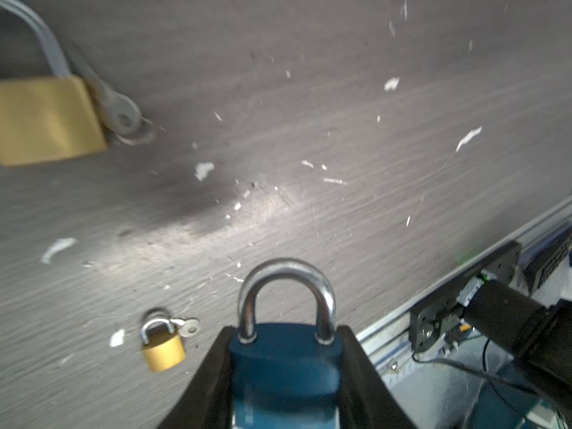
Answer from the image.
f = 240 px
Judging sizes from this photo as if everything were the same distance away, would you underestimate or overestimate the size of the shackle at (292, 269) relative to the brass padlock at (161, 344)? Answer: overestimate
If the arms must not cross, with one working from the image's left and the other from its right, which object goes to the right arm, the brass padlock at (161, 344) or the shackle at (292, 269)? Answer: the shackle
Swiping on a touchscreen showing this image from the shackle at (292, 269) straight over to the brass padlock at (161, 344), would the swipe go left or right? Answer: left
